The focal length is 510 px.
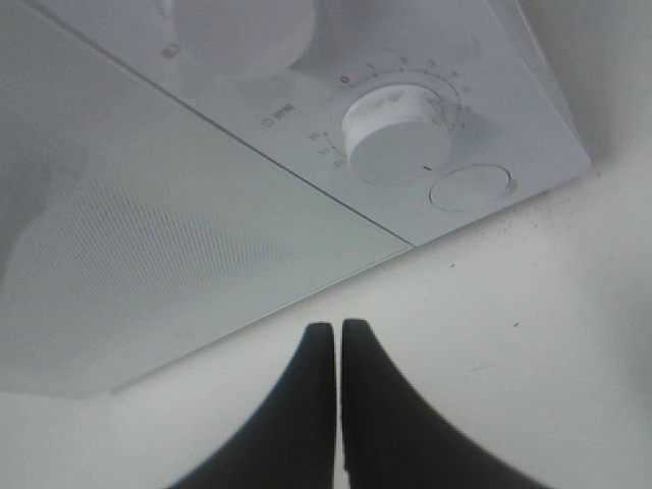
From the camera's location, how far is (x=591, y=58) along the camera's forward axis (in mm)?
260

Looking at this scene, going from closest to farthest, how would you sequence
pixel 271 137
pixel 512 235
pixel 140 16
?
pixel 140 16 → pixel 271 137 → pixel 512 235

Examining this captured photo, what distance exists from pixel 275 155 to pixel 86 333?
197mm

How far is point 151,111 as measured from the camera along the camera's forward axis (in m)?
0.168

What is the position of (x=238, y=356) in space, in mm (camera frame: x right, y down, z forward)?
(-57, 84, 329)

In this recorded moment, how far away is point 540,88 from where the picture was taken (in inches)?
6.91

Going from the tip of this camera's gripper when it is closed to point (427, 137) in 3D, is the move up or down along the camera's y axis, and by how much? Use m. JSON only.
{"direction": "up", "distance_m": 0.060}

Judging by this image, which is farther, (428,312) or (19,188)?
(428,312)

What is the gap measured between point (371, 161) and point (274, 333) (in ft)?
0.575

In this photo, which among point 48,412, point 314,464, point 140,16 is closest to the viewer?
point 314,464

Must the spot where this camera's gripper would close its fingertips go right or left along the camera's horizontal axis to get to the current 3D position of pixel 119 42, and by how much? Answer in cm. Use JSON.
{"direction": "left", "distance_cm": 5.9}

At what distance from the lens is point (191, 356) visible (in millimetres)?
360

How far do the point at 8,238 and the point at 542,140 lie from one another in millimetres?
221

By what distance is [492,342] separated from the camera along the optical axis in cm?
23.5

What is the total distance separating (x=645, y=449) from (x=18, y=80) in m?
0.245

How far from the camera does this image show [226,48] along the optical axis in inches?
5.20

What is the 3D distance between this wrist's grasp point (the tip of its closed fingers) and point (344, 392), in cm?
3.3

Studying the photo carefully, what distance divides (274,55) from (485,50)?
0.218 feet

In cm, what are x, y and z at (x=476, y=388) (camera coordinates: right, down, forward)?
(6.7, 7.3, 23.1)

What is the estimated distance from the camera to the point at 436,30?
0.148 metres

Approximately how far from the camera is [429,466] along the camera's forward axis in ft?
0.215

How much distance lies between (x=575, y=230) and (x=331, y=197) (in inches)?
4.46

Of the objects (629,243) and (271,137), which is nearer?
(271,137)

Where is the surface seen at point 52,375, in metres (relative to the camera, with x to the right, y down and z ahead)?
(-0.197, 0.107, 0.370)

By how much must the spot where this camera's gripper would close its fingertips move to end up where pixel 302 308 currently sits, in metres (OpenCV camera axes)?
(-0.015, 0.019, 0.191)

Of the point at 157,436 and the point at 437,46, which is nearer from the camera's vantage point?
the point at 437,46

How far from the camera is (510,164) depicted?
0.207 meters
